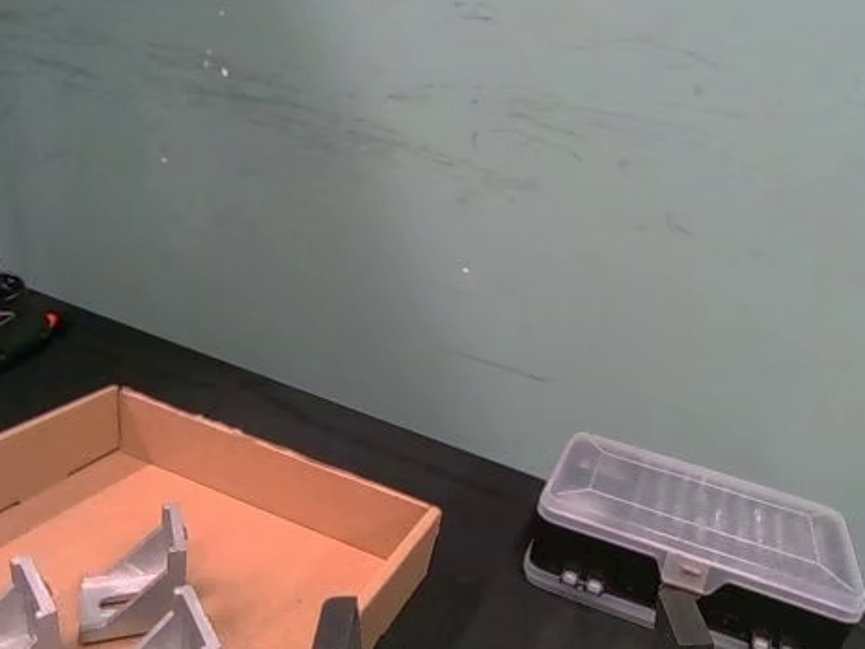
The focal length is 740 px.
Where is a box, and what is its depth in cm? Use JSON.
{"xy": [634, 519], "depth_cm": 35.5}
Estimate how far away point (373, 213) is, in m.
0.777
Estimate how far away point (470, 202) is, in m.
0.728
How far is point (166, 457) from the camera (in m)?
0.406
